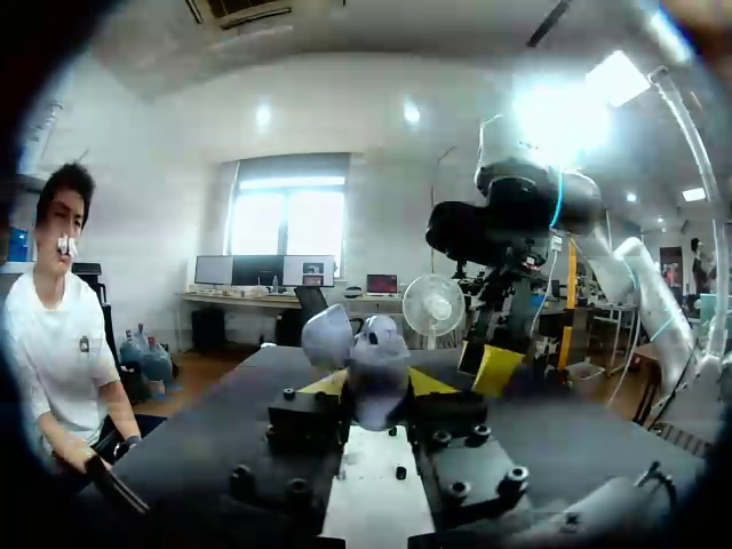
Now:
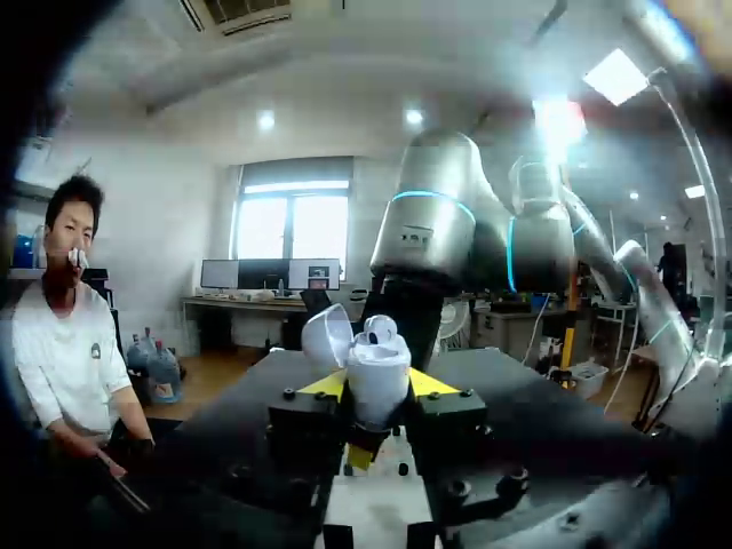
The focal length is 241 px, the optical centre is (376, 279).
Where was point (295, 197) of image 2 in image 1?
[290, 193]
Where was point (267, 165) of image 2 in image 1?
[263, 161]
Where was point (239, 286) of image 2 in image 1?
[233, 282]
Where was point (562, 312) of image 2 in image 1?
[558, 312]
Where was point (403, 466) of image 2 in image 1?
[400, 469]
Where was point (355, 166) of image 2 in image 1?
[351, 163]
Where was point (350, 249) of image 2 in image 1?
[345, 246]
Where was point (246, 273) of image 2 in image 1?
[240, 270]
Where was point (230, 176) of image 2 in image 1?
[225, 172]
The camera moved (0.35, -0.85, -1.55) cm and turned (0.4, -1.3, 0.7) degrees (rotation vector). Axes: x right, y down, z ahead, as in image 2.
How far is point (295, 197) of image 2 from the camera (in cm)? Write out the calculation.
Same point in image 1: (290, 193)
Lens distortion: too large to triangulate
Estimated depth ≈ 283.3 cm
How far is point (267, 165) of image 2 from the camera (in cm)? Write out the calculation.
Same point in image 1: (263, 161)
Lens distortion: too large to triangulate
Estimated depth ≈ 272.2 cm
